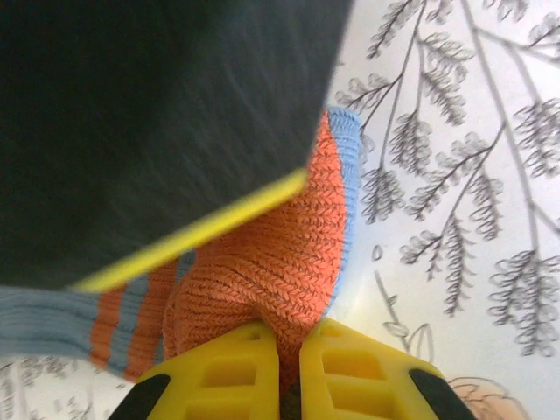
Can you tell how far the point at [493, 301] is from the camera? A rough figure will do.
Its depth is about 86 mm.
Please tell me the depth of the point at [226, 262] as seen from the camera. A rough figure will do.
The point at [226, 262] sits about 83 mm away.
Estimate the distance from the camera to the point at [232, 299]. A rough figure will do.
I'd say 81 mm.
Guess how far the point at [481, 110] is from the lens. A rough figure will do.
The point at [481, 110] sits about 89 mm away.
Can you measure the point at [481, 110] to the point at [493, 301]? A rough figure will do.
Just about 50 mm.
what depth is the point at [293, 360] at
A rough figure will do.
It's 77 mm away.
